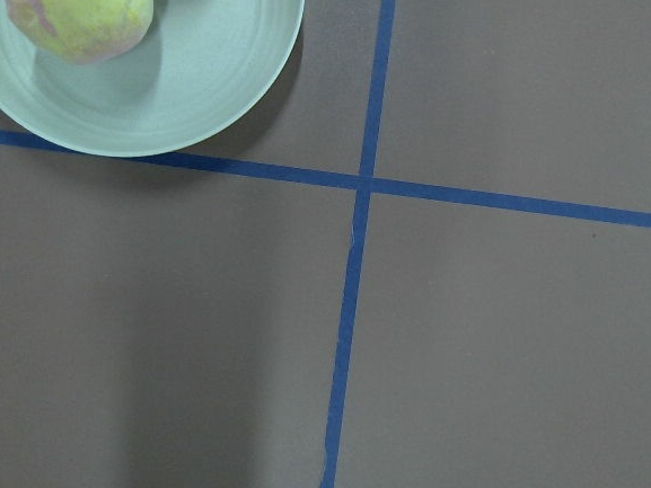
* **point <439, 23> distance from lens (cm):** 37.5
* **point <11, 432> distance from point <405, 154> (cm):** 33.5
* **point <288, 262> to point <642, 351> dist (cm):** 26.3
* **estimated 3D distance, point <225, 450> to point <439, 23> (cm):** 33.9
